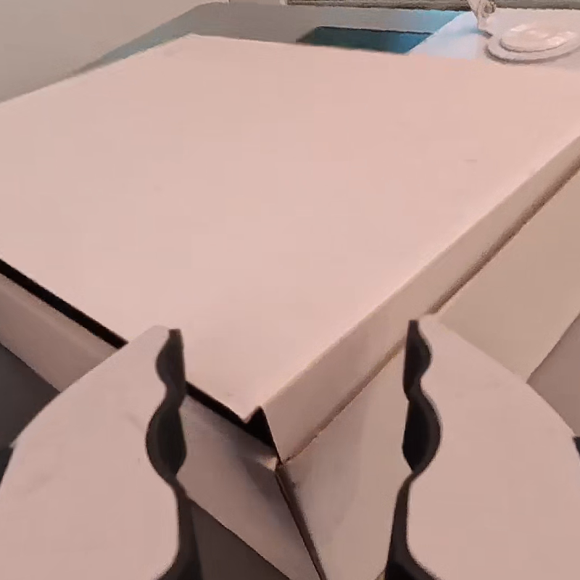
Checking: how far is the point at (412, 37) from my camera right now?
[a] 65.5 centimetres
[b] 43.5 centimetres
[a] 65.5 centimetres
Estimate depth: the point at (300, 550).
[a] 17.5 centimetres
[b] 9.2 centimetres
[a] 17.5 centimetres
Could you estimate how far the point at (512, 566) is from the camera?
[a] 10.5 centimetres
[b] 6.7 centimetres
[b] 6.7 centimetres
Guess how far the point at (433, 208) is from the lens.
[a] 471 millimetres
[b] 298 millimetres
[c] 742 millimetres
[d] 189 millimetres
[d] 189 millimetres
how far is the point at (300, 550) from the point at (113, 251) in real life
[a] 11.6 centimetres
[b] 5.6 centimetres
[a] 11.6 centimetres
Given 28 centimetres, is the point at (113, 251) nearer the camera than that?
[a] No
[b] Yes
[b] Yes
